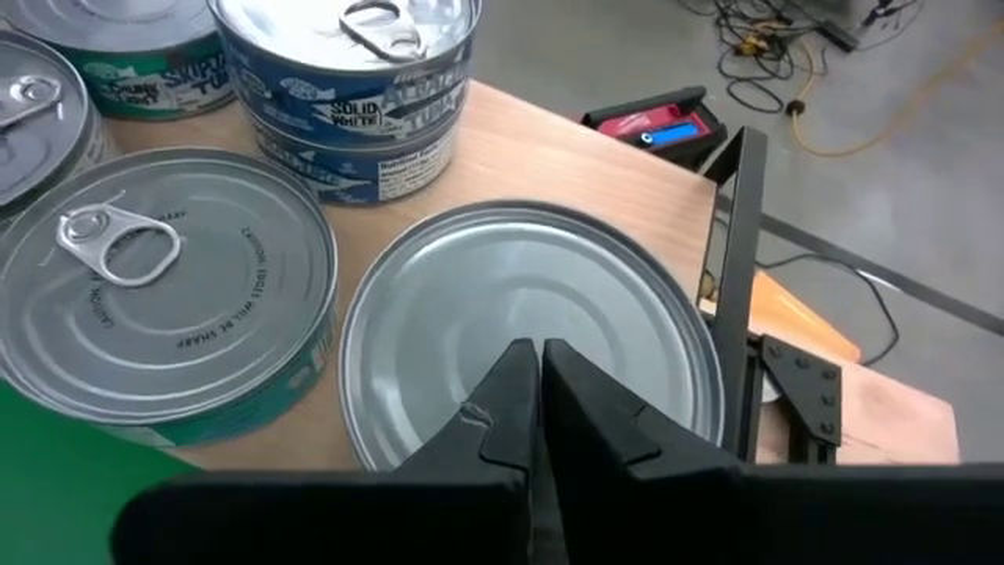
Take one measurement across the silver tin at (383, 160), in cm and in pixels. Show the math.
Real size ≈ 6.4 cm
Edge pixels: (271, 159), (447, 162)
Apparent size = √((447 - 271)² + (162 - 159)²) = 176 px
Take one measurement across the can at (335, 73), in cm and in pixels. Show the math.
Real size ≈ 7.2 cm
Edge pixels: (234, 73), (466, 73)
Apparent size = 466 - 234 = 232 px
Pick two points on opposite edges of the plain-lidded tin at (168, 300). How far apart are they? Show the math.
Real size ≈ 8.7 cm
Edge pixels: (168, 149), (168, 444)
Apparent size = 444 - 149 = 295 px
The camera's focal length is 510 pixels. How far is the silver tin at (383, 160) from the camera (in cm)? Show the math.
Depth = focal length · real size / apparent size = 510 · 6.4 / 176 = 18.5 cm
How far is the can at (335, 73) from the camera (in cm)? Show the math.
Depth = focal length · real size / apparent size = 510 · 7.2 / 232 = 15.8 cm
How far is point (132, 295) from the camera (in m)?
0.132
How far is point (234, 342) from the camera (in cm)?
13.0
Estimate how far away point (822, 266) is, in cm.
159.7
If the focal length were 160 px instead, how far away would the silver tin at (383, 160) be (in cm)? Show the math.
Depth = focal length · real size / apparent size = 160 · 6.4 / 176 = 5.8 cm
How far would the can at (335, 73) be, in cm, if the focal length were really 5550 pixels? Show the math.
Depth = focal length · real size / apparent size = 5550 · 7.2 / 232 = 172.2 cm
